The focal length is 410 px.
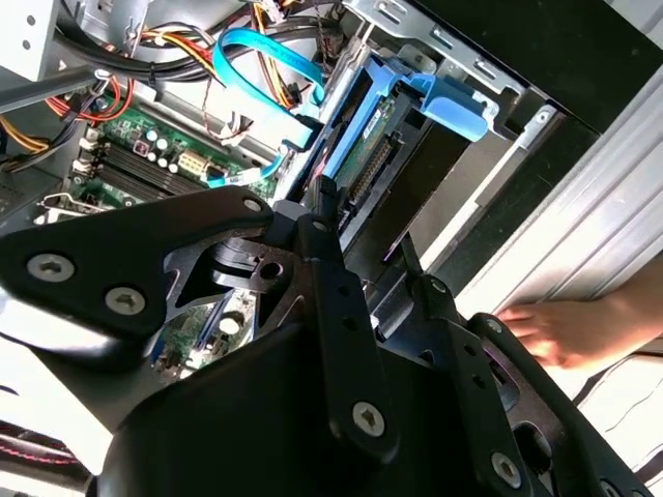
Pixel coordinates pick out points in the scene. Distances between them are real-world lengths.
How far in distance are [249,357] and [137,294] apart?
0.88 inches

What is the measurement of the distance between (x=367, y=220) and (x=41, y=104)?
1.045 feet

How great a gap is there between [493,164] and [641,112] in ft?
0.82

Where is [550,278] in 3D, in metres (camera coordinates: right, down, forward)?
(0.227, 0.032, 0.419)

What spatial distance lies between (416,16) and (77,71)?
23.0 cm

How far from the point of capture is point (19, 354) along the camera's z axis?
0.204 feet

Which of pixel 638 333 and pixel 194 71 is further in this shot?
pixel 638 333

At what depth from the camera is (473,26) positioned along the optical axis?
15.1cm

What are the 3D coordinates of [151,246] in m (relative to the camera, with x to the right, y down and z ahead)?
(-0.035, 0.000, 0.081)

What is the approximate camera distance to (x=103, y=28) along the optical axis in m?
0.25

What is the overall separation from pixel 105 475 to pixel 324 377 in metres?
0.03

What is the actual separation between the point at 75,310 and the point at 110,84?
11.82 inches

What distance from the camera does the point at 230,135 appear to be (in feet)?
1.06

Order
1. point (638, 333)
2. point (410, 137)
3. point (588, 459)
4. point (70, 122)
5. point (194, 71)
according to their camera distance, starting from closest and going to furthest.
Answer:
point (588, 459) < point (410, 137) < point (194, 71) < point (70, 122) < point (638, 333)

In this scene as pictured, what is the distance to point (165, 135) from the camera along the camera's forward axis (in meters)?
0.33

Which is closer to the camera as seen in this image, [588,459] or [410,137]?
[588,459]

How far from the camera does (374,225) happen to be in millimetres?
141

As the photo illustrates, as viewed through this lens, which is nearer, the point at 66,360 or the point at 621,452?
the point at 66,360

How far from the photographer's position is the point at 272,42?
20.5 centimetres

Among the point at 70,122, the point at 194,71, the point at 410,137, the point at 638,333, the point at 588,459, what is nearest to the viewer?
the point at 588,459

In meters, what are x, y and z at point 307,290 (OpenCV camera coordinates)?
(-0.005, 0.010, 0.092)

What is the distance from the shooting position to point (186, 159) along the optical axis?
325mm

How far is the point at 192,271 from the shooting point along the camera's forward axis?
0.334ft
